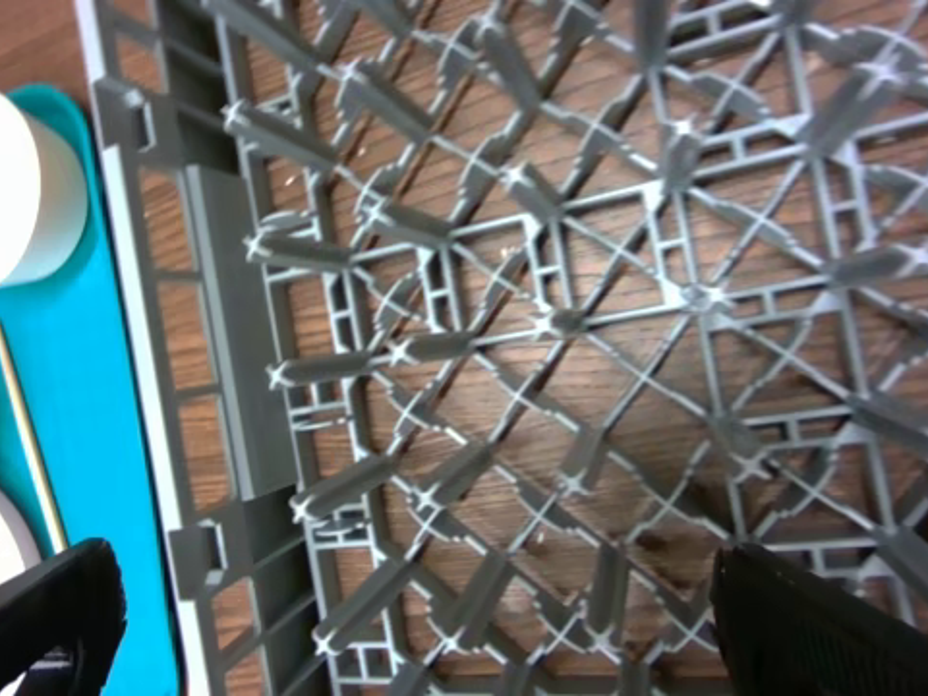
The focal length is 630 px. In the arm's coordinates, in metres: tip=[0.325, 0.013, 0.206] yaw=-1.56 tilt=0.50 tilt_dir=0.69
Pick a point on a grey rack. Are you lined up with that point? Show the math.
Grey rack: pixel (198, 128)
Where the gripper would land: (566, 402)
Gap right in the picture ~ -0.178 m
Gap up in the picture ~ 0.132 m
Picture right, in the arm's axes = (cos(yaw), sin(yaw)) = (cos(-1.56), sin(-1.56)) = (0.011, -1.000)
Picture up, in the arm's axes = (-sin(yaw), cos(yaw)) = (1.000, 0.011)
Move = gap right * picture right + gap up * picture up = -0.178 * (0.011, -1.000) + 0.132 * (1.000, 0.011) = (0.130, 0.179) m
Target = tip + move = (0.325, 0.013) + (0.130, 0.179) = (0.455, 0.192) m
Distance to move = sqrt(0.130**2 + 0.179**2) = 0.221 m
Lined up (within 0.02 m)? 0.221 >= 0.02, so no
